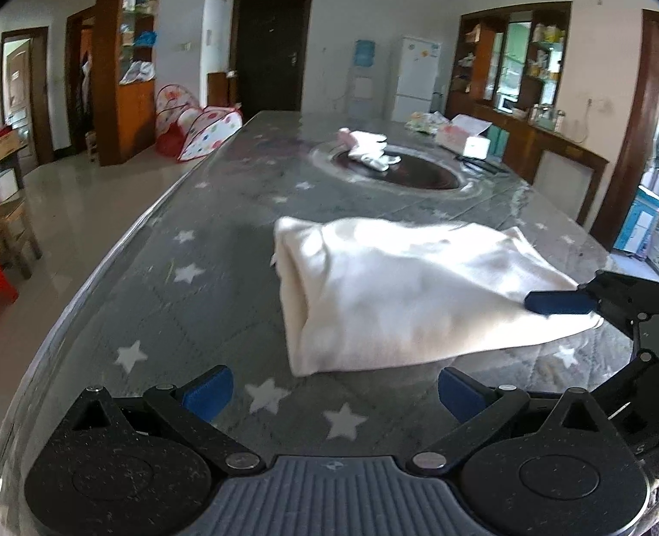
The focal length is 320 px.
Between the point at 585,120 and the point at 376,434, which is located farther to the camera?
the point at 585,120

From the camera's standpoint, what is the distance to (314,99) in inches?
159.37

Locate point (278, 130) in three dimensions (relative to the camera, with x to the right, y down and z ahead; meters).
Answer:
(-0.124, -0.338, 0.727)

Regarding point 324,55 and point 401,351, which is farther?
point 324,55

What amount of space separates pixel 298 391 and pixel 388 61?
458.6 cm

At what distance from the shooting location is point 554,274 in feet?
0.804

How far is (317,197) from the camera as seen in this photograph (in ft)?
1.288

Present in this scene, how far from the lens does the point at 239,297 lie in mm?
230

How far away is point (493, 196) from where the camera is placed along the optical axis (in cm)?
49.6

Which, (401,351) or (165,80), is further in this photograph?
(165,80)

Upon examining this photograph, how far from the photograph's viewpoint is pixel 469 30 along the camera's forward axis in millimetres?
3179

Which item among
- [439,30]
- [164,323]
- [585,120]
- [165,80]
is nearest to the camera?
[164,323]

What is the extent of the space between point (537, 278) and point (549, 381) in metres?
0.099

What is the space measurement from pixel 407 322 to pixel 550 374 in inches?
5.02

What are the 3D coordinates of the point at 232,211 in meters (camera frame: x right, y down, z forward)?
(-0.109, -0.064, 0.345)

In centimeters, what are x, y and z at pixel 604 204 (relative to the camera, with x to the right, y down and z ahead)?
(192.0, -49.7, 159.2)

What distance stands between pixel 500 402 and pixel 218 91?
419.7cm

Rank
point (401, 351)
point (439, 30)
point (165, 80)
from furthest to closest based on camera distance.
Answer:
point (439, 30) → point (165, 80) → point (401, 351)

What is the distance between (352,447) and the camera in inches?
5.65

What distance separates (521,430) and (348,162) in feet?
1.699

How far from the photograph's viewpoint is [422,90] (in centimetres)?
354.6

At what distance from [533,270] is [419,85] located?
13.526ft

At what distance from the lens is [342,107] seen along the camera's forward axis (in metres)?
4.076
